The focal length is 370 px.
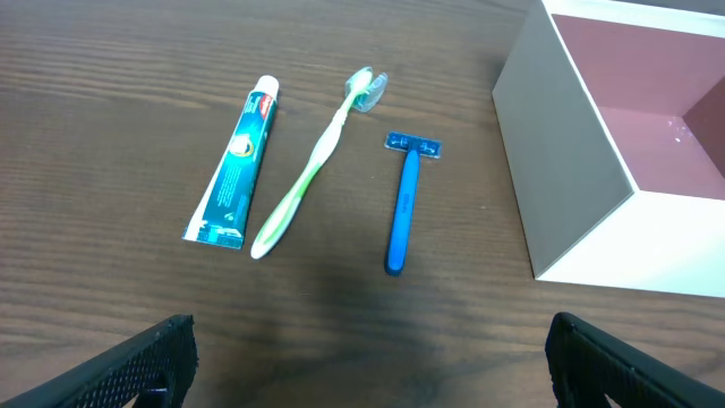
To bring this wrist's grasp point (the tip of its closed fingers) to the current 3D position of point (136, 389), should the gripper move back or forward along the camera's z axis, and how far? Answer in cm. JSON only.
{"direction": "back", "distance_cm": 1.9}

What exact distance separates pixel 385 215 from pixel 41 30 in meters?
0.356

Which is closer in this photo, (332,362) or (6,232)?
(332,362)

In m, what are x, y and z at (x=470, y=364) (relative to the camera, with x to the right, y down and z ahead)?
(0.057, 0.086, 0.198)

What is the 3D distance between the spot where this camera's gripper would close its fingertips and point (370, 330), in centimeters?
11.4

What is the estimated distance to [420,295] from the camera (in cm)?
21.9

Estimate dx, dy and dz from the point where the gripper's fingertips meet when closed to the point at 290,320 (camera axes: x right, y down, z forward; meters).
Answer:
(-0.040, 0.030, 0.107)

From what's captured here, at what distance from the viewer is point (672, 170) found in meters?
0.302

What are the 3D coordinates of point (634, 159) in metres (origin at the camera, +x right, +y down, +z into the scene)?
(0.227, -0.038, 0.306)

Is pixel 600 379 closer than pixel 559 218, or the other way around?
pixel 600 379

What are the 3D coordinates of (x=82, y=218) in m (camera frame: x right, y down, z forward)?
(-0.174, 0.008, 0.224)

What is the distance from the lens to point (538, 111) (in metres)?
0.248

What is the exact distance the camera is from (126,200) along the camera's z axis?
235mm

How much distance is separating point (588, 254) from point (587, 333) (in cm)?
14.8

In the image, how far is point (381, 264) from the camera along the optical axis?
22.8 cm

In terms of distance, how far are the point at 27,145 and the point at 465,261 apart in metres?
0.308

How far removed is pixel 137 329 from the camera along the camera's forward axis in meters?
0.191

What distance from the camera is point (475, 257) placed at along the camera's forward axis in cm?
23.7

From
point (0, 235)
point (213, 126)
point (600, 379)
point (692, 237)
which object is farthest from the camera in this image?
point (213, 126)

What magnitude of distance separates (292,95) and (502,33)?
0.845 ft

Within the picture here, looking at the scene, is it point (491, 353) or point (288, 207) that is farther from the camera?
point (288, 207)

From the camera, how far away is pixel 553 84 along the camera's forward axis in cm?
23.2

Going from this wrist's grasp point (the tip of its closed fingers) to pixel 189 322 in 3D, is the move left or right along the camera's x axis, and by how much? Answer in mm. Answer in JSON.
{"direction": "left", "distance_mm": 45}

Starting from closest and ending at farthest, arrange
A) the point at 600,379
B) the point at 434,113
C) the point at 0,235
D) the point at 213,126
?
the point at 600,379 < the point at 0,235 < the point at 213,126 < the point at 434,113

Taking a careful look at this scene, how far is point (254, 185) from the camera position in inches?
9.90

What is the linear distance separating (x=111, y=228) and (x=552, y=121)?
28.0cm

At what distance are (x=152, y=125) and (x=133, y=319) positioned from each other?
0.150 m
